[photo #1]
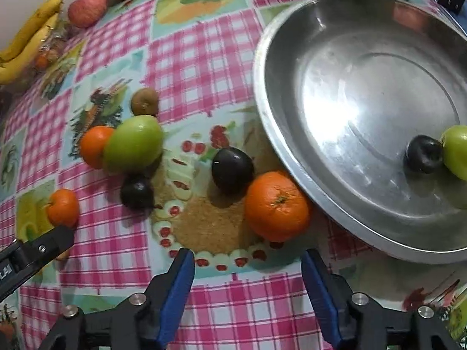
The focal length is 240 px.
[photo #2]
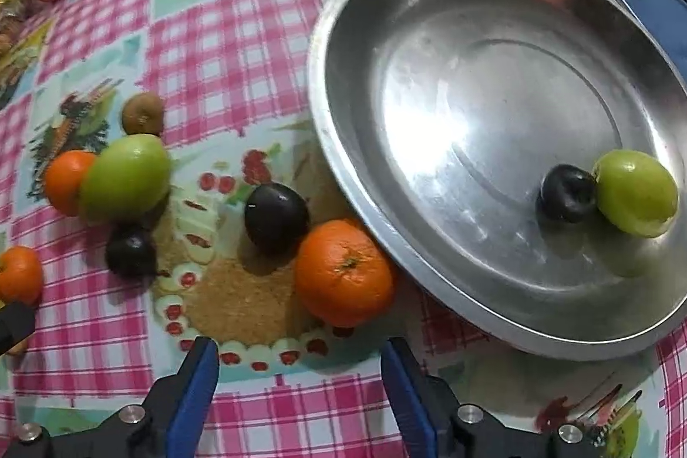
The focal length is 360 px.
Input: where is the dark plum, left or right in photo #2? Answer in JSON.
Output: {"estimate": "right"}
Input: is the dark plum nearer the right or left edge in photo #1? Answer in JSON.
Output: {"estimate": "right"}
